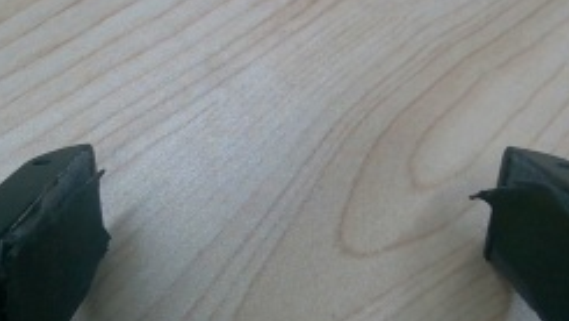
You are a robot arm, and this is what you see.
**Give me the range from the camera to the point at 47,63. Answer in mm. No need to be exact. Number only.**
119

**Need depth of the point at 203,126 from the camera. Answer in mm. No need to be exact. Number only.**
113

**What is the distance between the point at 444,117 and the point at 203,126, measured point to point? Answer in mm. No need to be exact. Number only.**
55

**What's the depth of the point at 326,254 in this frame? Answer in mm. No need to be exact. Number only.**
102

**Let me know the depth of the point at 245,280. Answer in mm. No need to be exact. Number only.**
98

